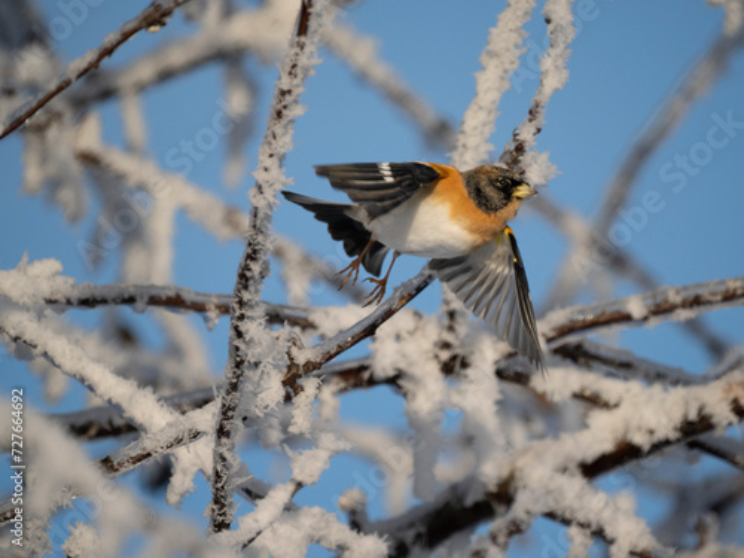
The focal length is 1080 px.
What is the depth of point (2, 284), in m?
0.58
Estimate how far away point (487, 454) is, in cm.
63.5
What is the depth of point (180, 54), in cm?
81.8
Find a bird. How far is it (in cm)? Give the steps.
Pixel: (436, 234)
Opposite edges: (317, 165), (528, 287)
Apparent size = √((528 − 317)² + (287 − 165)²) = 244 px
Physical size ≈ 13.5 cm
Depth = focal length × physical size ÷ apparent size = 1080 × 13.5 ÷ 244 = 59.8 cm
